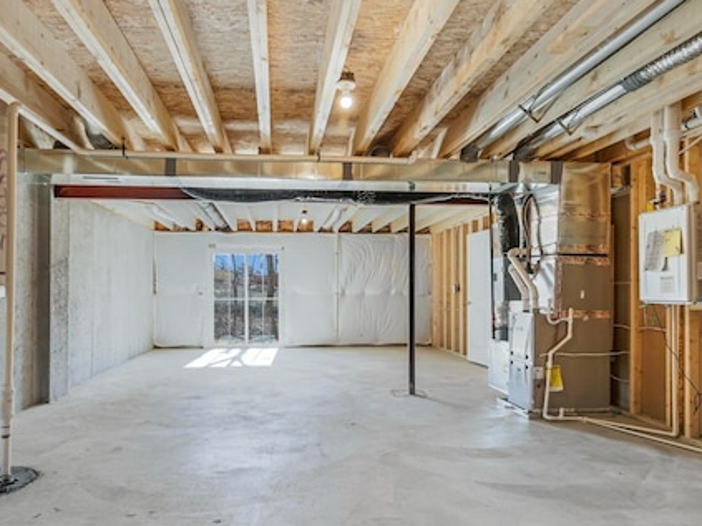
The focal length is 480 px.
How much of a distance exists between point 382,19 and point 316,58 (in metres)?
0.52

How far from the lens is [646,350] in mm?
4245

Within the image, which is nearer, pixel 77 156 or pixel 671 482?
pixel 671 482

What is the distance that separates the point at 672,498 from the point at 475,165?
255cm

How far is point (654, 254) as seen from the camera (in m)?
3.52

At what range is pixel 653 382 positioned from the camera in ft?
13.7

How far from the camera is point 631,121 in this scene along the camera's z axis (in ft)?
11.6

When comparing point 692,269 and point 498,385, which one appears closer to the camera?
point 692,269

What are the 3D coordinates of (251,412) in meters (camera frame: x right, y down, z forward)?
(-0.90, 1.34, 4.16)

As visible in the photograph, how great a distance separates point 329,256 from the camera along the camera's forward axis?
9167 mm

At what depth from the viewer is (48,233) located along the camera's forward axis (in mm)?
4240

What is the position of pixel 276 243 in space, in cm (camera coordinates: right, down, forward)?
(-143, -36, 900)

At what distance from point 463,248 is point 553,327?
12.5 ft

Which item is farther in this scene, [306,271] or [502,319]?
[306,271]

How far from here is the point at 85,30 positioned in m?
2.12

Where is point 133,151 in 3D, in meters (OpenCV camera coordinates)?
(-1.69, -0.85, 3.65)

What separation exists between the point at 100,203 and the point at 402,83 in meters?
4.85

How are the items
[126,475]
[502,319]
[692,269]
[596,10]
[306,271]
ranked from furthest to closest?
[306,271]
[502,319]
[692,269]
[126,475]
[596,10]

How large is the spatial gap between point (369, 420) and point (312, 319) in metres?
5.17

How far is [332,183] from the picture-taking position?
398 cm

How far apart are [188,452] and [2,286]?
1539 millimetres

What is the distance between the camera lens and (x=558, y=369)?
13.8ft

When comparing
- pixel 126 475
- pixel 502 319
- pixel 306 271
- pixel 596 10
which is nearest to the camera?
pixel 596 10
